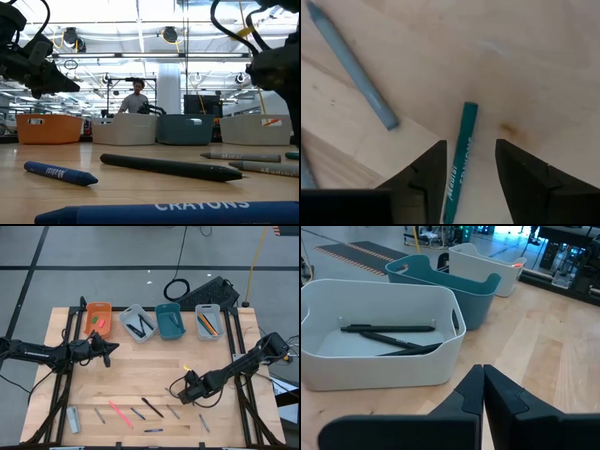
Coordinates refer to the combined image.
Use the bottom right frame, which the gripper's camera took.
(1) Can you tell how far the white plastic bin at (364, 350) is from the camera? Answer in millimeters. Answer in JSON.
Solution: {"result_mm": 293}
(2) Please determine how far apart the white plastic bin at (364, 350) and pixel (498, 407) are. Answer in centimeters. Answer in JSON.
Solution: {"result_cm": 25.9}
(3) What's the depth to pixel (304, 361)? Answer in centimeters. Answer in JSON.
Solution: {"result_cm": 20.3}
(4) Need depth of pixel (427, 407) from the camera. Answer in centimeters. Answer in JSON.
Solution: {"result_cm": 23.2}
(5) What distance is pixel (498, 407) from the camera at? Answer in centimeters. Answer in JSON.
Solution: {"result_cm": 7.4}
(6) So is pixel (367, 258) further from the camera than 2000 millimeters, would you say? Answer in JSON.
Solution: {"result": true}
